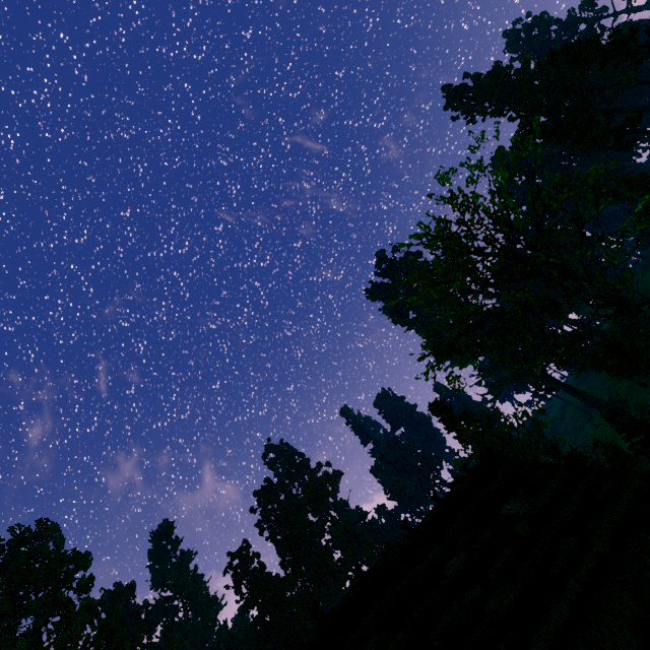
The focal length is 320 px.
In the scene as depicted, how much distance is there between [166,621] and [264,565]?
127 ft

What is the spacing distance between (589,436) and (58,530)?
10060 centimetres

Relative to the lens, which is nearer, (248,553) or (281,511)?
(248,553)

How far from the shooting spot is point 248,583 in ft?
188

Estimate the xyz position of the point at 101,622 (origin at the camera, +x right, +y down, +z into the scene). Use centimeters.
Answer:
(-2903, 3850, 4212)

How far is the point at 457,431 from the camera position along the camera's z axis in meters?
45.6

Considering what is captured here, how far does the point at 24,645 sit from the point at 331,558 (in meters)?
43.8

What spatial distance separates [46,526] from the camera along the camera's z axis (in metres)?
54.3

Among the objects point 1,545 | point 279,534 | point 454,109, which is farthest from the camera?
point 454,109

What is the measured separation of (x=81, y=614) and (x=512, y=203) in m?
65.0

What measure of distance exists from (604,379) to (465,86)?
227 ft

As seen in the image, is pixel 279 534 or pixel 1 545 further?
pixel 279 534

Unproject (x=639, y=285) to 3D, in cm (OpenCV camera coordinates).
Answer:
(6154, -765, 6362)

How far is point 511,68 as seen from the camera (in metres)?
56.3

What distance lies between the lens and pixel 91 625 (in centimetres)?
4175

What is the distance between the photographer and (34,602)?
42094 mm

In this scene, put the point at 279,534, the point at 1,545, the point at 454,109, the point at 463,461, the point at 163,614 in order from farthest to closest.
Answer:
the point at 163,614, the point at 454,109, the point at 279,534, the point at 1,545, the point at 463,461

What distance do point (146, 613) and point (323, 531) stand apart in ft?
178

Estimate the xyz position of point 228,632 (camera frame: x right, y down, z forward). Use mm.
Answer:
(-20611, 65286, 69062)

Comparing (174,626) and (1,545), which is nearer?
(1,545)

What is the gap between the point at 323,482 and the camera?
67.4 metres

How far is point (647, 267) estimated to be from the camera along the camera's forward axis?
62.9 m

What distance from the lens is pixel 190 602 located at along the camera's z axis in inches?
3120
